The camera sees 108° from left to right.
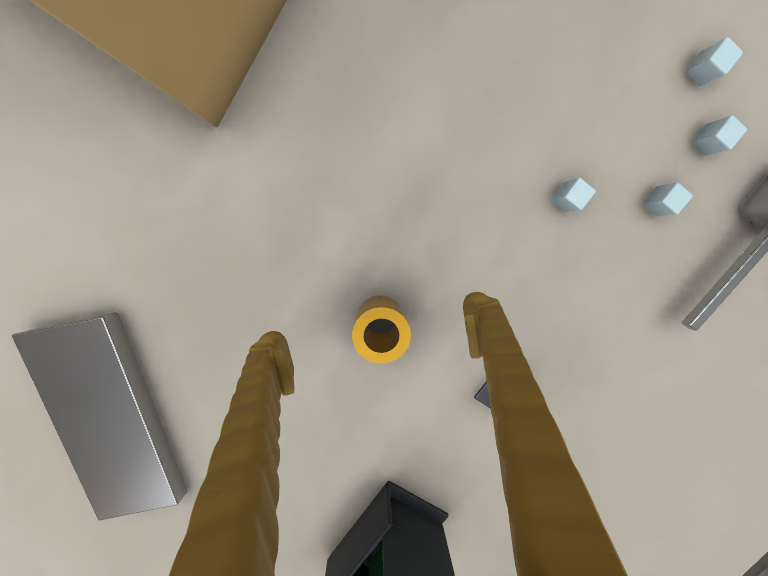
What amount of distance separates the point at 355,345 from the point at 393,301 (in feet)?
0.20

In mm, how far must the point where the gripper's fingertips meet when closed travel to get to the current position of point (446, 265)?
110

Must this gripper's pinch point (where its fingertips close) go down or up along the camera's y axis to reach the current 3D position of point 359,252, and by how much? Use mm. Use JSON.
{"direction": "up", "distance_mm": 74}

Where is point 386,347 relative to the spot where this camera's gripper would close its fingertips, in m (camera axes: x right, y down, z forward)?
(0.008, 0.017, 0.031)

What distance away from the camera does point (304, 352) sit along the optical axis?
0.989 ft

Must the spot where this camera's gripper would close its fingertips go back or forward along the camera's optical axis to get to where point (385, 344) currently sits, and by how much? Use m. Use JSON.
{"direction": "forward", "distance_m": 0.039}

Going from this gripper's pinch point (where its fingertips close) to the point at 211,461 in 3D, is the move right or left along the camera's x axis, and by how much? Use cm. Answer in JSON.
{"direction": "left", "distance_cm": 5.4}

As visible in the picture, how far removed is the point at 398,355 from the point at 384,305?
0.153ft

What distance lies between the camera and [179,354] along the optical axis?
0.30 meters

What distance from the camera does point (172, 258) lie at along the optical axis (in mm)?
279

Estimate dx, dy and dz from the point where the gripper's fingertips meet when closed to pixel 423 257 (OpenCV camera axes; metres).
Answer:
(0.046, -0.069, 0.057)

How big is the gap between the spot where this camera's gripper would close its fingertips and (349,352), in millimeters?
85

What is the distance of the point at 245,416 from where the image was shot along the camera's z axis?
12.0 cm

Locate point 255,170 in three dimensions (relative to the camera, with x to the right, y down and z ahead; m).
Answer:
(-0.122, -0.111, 0.267)

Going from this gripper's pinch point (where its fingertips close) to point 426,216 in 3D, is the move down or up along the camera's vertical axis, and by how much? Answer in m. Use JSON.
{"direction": "up", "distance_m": 0.109}

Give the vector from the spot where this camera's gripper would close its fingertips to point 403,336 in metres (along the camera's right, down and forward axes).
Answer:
(0.022, 0.005, 0.019)

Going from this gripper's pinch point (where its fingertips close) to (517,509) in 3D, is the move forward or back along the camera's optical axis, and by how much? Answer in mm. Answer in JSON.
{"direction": "back", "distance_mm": 167}

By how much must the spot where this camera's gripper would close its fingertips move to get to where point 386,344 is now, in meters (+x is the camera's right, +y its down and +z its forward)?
(0.008, 0.016, 0.038)

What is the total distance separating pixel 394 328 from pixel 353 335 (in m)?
0.06

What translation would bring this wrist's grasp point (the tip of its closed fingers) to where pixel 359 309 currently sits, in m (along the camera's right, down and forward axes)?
(-0.019, -0.017, 0.047)
